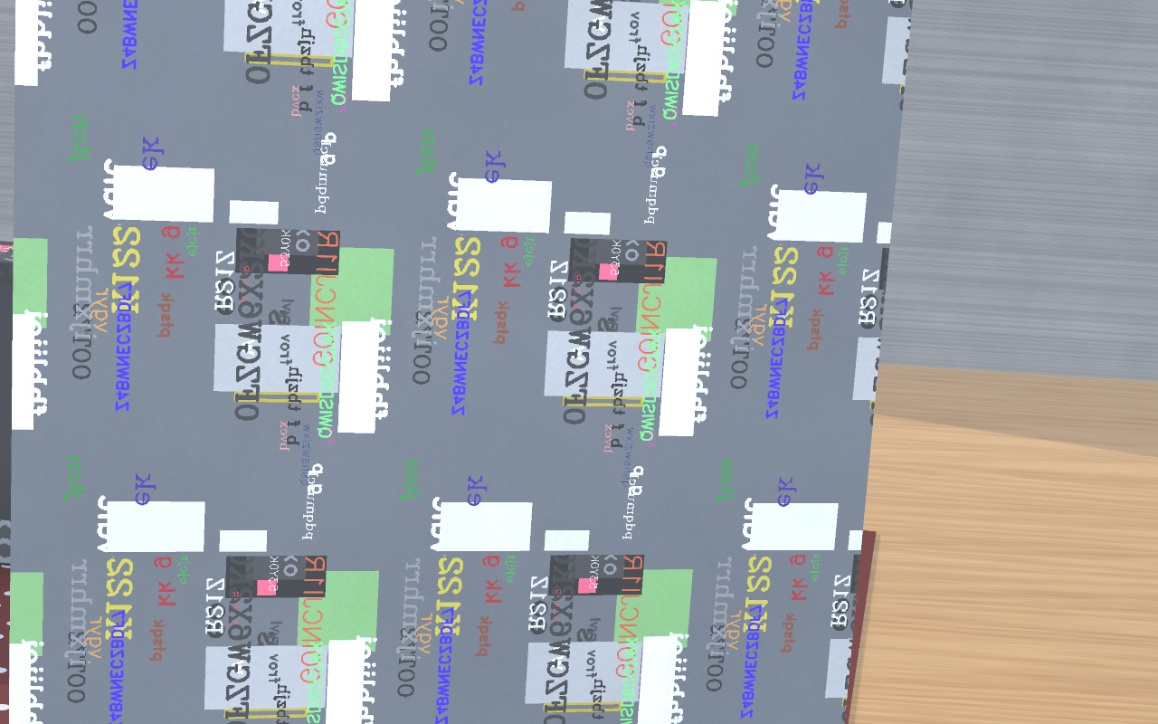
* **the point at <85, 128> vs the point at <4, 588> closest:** the point at <85, 128>
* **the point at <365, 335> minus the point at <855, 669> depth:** -0.204 m
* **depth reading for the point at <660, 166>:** 0.382 m
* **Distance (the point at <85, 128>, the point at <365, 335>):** 0.060 m
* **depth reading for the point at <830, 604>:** 0.408 m
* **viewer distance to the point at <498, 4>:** 0.370 m
